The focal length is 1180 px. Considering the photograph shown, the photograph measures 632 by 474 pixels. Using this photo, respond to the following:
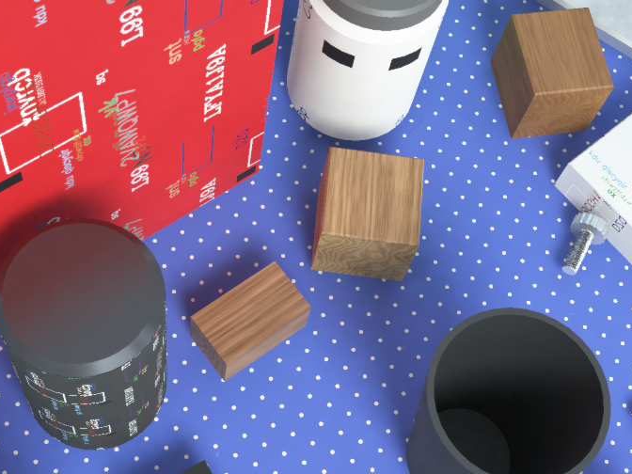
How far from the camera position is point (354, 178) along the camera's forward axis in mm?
571

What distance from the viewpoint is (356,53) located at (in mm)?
551

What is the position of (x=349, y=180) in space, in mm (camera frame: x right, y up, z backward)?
(16, 27, -570)

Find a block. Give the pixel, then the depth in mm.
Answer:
(249, 321), 557 mm

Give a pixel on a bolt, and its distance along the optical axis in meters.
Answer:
(585, 236), 0.611 meters

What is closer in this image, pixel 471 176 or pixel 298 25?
pixel 298 25

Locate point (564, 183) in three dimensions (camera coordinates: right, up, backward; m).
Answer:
(0.132, 0.028, -0.626)

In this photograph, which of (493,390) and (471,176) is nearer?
(493,390)

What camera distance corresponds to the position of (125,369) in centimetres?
45.4

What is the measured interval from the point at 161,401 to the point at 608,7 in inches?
13.35

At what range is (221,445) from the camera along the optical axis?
559 millimetres

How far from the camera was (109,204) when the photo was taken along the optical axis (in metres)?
0.536

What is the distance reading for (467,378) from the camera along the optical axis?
0.543 m

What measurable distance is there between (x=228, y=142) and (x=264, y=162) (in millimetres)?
63

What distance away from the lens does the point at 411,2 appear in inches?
20.87

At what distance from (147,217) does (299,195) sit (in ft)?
0.280

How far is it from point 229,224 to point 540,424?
0.186 m

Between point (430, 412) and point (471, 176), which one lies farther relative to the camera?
point (471, 176)

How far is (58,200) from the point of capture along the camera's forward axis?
501mm
